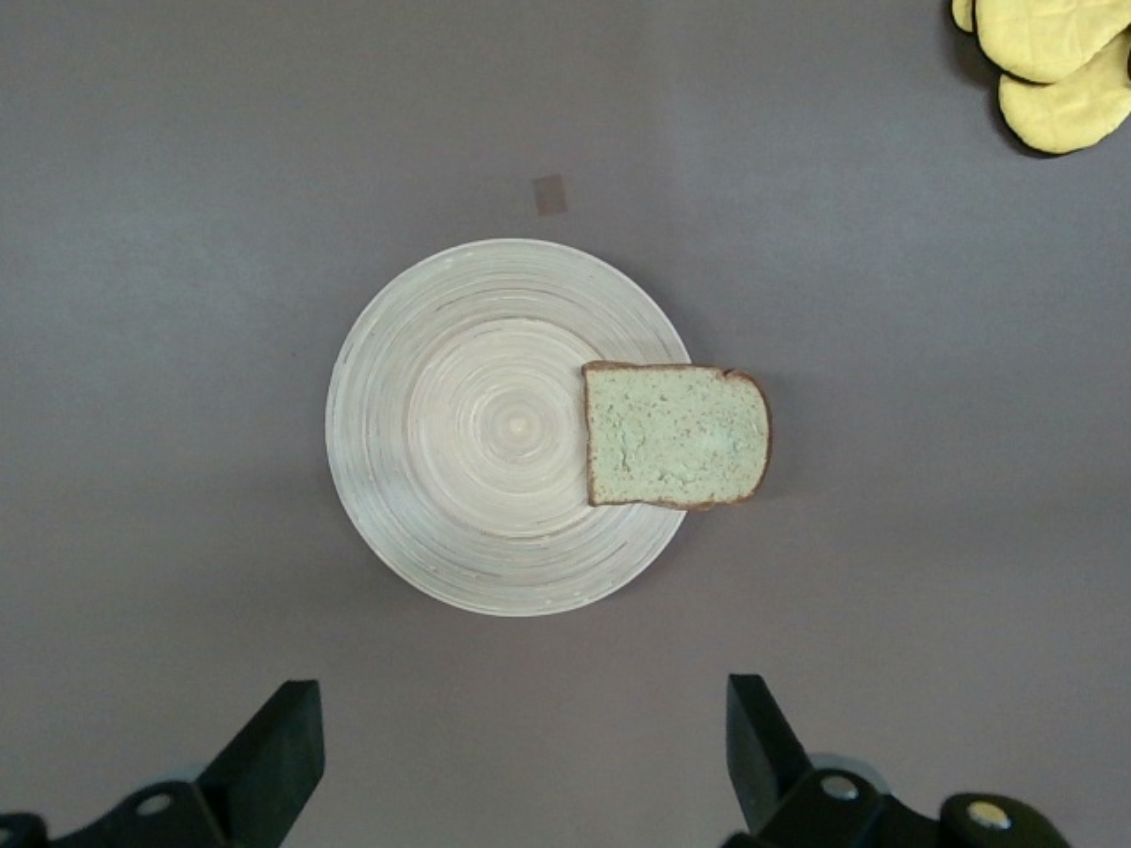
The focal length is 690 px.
In reality, the bread at <677, 431> is 5.4 inches wide.
The plate is at a depth of 22.4 inches.
